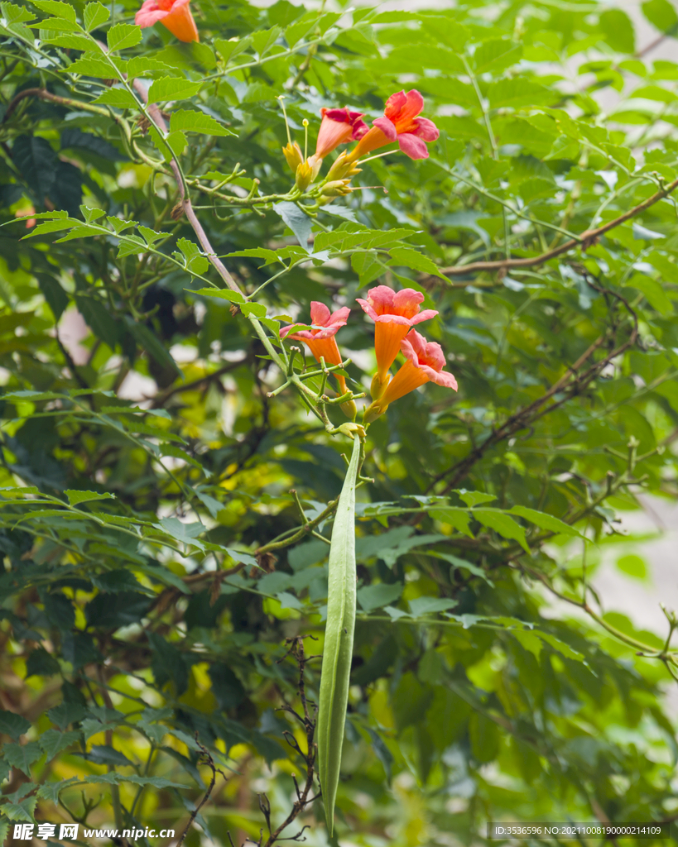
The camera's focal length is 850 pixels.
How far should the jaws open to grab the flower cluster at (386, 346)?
98 millimetres
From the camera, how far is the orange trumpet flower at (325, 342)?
479 millimetres
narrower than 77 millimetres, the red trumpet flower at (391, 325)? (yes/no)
yes
